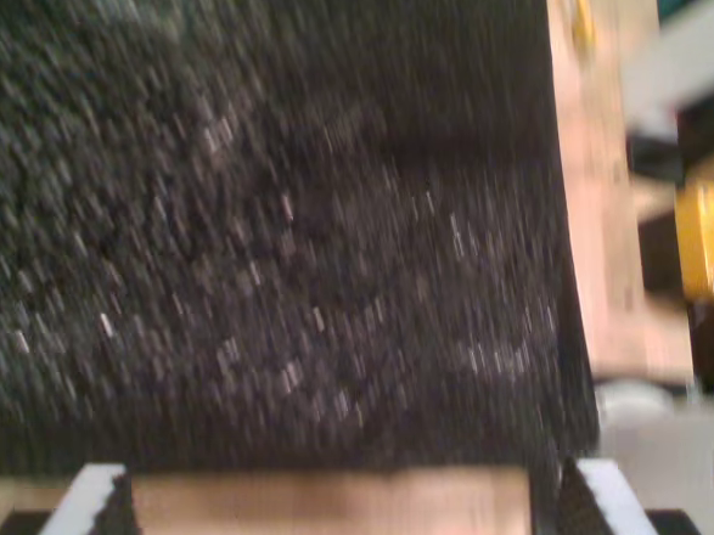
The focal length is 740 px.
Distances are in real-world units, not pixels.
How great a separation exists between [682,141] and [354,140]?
11.21 inches

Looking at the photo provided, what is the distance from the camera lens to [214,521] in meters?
0.385

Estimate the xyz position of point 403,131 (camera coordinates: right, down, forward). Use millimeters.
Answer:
(23, -68, 375)

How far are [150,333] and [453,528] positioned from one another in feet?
0.760

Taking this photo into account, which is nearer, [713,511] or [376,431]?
[376,431]

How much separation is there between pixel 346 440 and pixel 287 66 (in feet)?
0.588

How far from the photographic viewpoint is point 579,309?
1.293ft

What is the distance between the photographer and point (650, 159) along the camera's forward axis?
21.41 inches

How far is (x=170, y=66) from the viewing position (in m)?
0.338

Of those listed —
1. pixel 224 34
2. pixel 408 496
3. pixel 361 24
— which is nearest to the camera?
pixel 224 34

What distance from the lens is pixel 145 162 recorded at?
12.63 inches

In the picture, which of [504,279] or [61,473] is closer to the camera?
[61,473]

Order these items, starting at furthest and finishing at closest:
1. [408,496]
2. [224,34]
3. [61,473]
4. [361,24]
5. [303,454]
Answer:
1. [408,496]
2. [361,24]
3. [224,34]
4. [303,454]
5. [61,473]

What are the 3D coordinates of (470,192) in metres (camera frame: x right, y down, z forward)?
(0.058, -0.038, 0.378)

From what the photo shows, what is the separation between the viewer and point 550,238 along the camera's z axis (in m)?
0.394

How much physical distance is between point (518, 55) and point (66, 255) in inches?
10.73

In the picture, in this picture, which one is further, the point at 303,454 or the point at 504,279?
the point at 504,279

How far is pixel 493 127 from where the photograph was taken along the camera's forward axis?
401 mm

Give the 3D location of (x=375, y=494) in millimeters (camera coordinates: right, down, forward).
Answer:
(10, 129, 421)

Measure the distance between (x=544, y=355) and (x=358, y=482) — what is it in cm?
13.1

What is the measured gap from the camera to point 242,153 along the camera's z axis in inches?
13.20

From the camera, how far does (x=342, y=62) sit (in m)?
0.377

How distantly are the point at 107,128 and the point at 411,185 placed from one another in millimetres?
141
